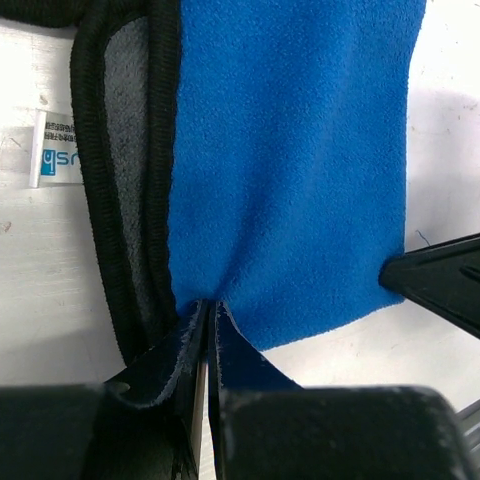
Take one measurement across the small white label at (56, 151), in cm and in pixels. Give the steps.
True size ~ 2.2 cm
Endpoints: (56, 113), (56, 183)
Size in pixels = 183 - 113 = 70 px
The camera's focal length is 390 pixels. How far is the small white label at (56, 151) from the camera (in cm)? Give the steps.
Depth = focal length * true size / size in pixels = 390 * 2.2 / 70 = 12.3 cm
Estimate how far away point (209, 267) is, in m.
0.146
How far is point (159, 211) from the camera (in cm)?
13.3
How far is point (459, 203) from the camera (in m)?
0.250
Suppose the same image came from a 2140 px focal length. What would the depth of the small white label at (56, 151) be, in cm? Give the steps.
Depth = focal length * true size / size in pixels = 2140 * 2.2 / 70 = 67.3 cm
